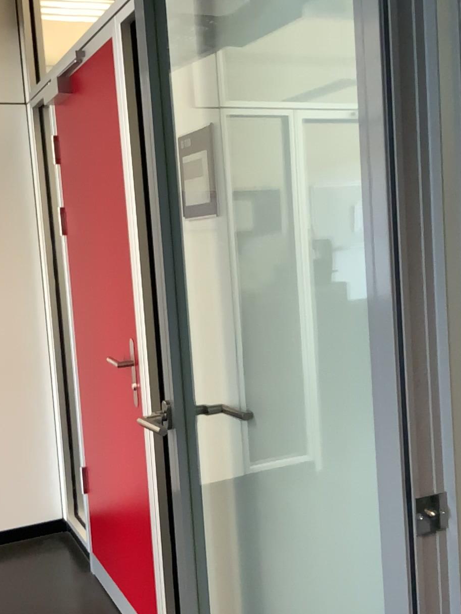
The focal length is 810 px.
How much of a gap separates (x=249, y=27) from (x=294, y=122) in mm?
276

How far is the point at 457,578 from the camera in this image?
45.2 inches

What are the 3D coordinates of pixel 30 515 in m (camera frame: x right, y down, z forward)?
(-1.00, 1.04, 4.07)

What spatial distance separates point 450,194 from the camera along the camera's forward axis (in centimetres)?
111

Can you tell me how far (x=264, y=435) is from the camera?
1.77 metres

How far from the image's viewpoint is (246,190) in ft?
5.68

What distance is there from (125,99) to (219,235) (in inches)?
14.7

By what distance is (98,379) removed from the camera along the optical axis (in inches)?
127

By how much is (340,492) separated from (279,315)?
376 mm

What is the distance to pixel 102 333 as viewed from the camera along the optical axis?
3.16 m

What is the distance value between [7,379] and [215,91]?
2.55 m

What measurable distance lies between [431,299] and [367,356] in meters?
0.29

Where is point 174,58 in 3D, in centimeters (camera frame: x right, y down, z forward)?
(-13, -59, 193)

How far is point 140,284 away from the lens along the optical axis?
1847mm

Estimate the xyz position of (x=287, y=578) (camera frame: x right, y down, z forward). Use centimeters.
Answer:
(12, 58, 173)

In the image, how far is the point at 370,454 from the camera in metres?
1.38

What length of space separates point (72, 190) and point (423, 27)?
2340 mm

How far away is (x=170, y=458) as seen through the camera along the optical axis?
1.84 meters
